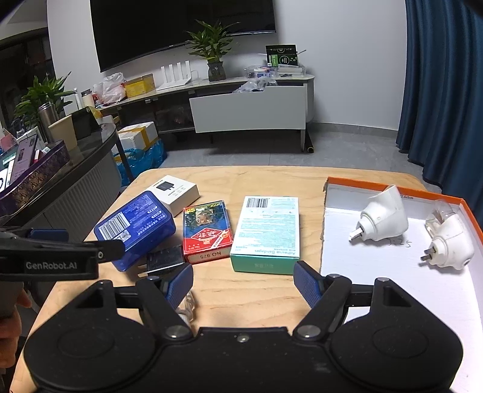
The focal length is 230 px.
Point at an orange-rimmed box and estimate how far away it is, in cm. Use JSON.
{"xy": [358, 265], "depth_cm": 22.1}
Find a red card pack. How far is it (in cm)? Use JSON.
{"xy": [207, 231], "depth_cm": 26.3}
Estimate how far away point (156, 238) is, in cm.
23.6
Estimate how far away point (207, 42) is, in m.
1.004
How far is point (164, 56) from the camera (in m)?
1.246
